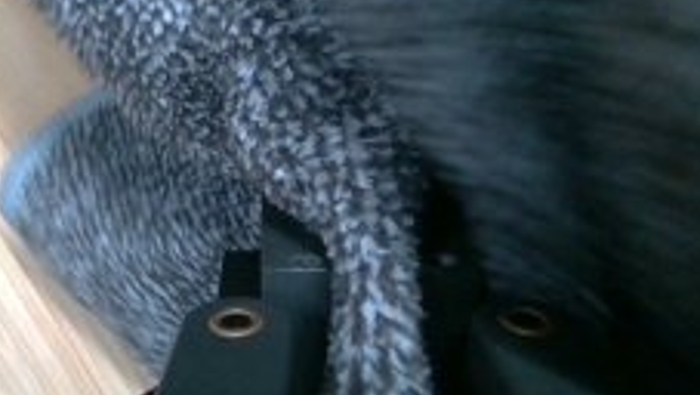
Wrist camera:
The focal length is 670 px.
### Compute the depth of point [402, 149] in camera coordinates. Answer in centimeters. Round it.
Approximately 9 centimeters

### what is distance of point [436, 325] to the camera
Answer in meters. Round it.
Approximately 0.08 meters

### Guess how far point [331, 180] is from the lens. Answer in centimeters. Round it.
Approximately 8 centimeters

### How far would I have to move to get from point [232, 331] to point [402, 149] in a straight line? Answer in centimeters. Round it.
Approximately 3 centimeters

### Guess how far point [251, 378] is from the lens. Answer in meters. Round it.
Approximately 0.06 meters

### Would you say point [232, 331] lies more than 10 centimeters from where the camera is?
No

